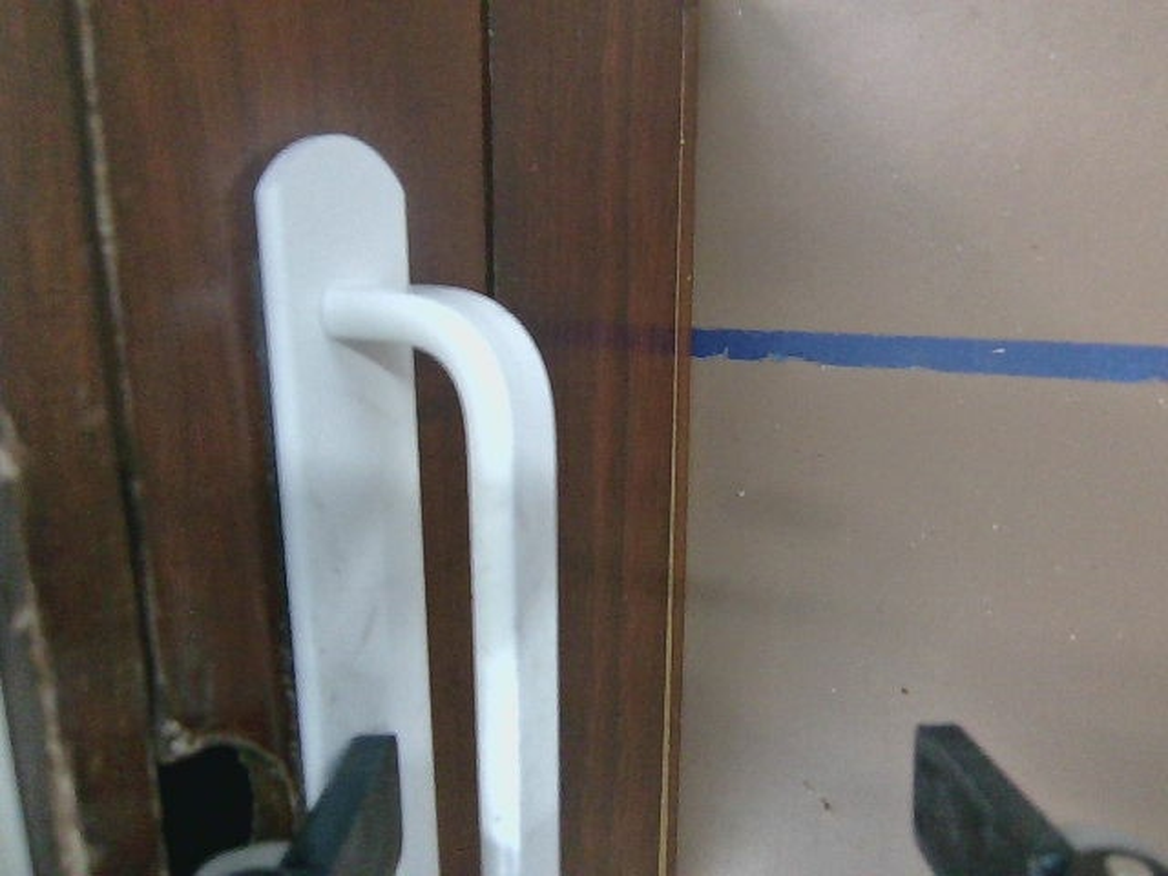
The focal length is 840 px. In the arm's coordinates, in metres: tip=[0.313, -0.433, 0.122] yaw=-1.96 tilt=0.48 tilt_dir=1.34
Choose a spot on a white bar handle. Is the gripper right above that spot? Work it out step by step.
White bar handle: pixel (491, 583)
Spot straight below the gripper: (651, 749)
Offset right in the picture ≈ -0.007 m
Offset up in the picture ≈ 0.045 m
Picture right, in the arm's axes = (cos(yaw), sin(yaw)) = (cos(-1.96), sin(-1.96)) = (-0.379, -0.925)
Picture up, in the arm's axes = (-sin(yaw), cos(yaw)) = (0.925, -0.379)
Move = offset right · picture right + offset up · picture up = -0.007 · (-0.379, -0.925) + 0.045 · (0.925, -0.379) = (0.044, -0.011) m
Target = tip + move = (0.313, -0.433) + (0.044, -0.011) = (0.357, -0.444) m
Distance to move = √(0.044² + (-0.011)²) = 0.045 m
Lined up (within 0.02 m)? 0.045 ≥ 0.02, so no
